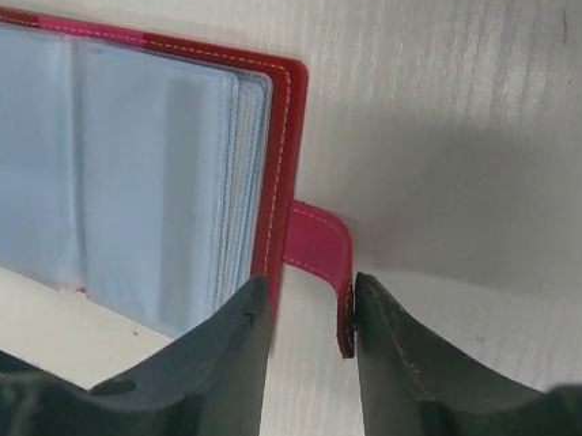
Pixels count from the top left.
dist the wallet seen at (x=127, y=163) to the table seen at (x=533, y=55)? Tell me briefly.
approx 12.6 centimeters
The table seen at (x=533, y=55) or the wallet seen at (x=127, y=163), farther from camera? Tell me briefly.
Looks like the wallet.
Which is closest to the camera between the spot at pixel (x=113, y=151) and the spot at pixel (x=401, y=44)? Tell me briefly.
The spot at pixel (x=401, y=44) is closest.
